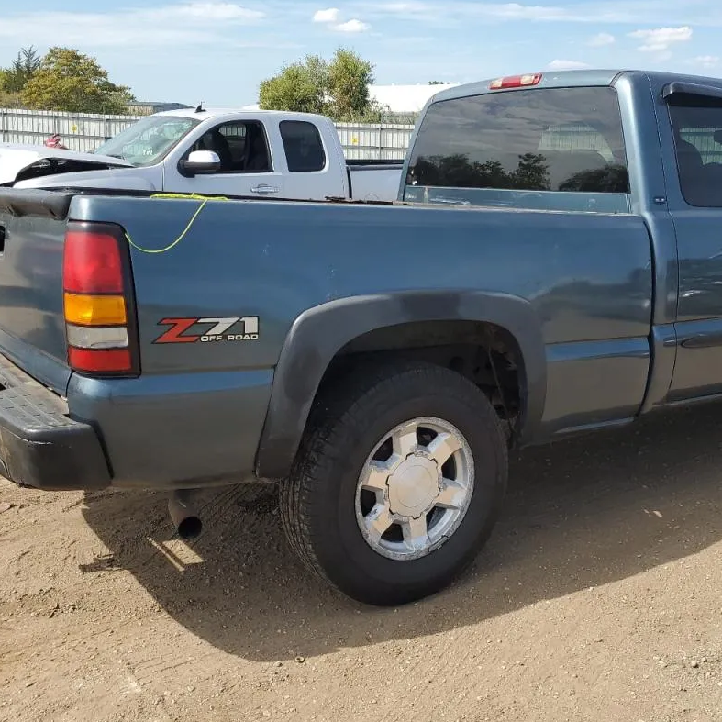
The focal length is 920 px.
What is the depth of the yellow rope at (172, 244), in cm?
272.5
